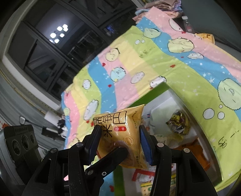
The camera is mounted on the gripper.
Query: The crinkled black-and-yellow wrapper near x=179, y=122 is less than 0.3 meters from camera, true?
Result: yep
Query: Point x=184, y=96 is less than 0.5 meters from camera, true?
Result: yep
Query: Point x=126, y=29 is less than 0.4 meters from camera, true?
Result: nope
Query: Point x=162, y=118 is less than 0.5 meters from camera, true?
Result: yep
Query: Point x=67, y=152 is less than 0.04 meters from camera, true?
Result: nope
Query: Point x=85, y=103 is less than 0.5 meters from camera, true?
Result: nope
